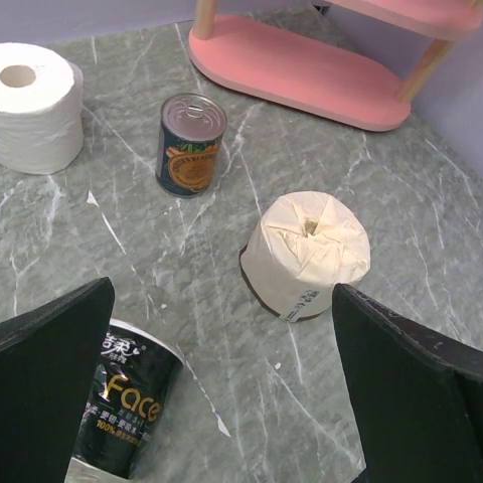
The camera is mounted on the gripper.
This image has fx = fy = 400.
Q1. is the can near (193, 121) over 10cm wide
A) No
B) Yes
A1. A)

Q2. distance from camera to the can near (193, 121)?
A) 23.2cm
B) 43.5cm
A2. B)

Q3. What is the real-world size of the can near (193, 121) at its longest?
A) 23.1cm
B) 12.3cm
C) 6.5cm
A3. B)

